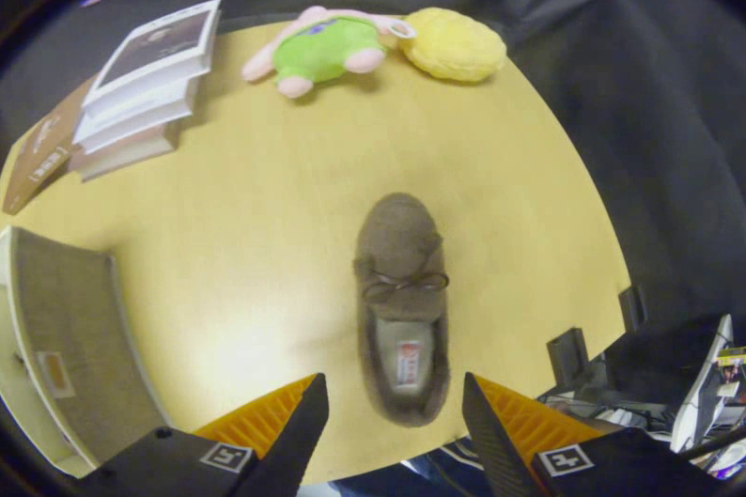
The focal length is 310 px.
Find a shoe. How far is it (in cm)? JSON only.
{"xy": [399, 244], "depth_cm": 25.4}
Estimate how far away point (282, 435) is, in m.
0.08
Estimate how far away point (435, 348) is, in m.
0.26
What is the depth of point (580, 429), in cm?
8.3
